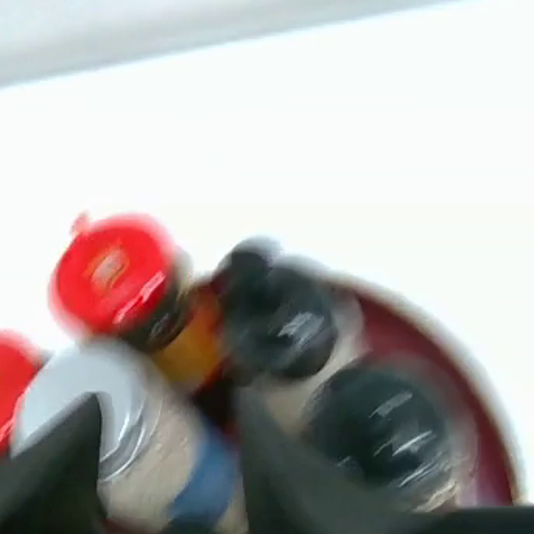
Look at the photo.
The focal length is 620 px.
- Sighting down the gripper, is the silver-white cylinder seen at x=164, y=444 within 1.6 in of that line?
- Nope.
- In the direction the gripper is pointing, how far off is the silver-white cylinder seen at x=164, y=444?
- 46 mm along the approach axis.
